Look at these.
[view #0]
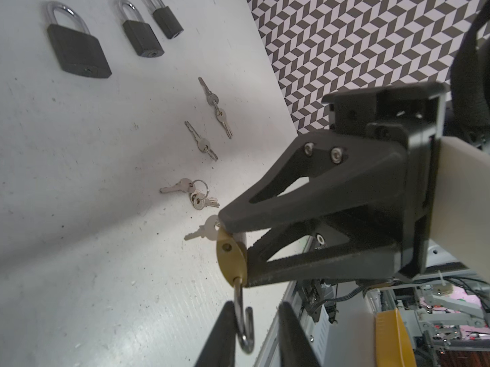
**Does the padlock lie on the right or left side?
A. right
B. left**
B

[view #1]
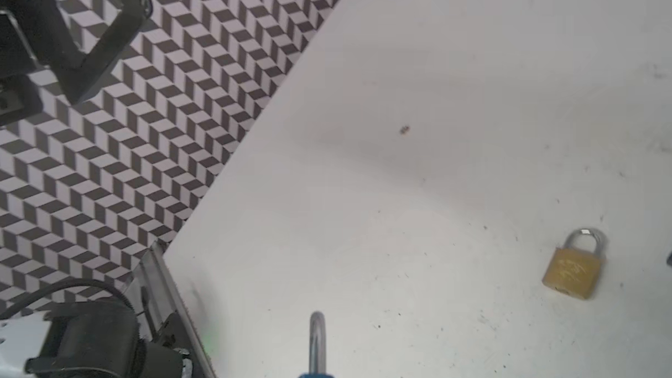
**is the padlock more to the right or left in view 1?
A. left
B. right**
B

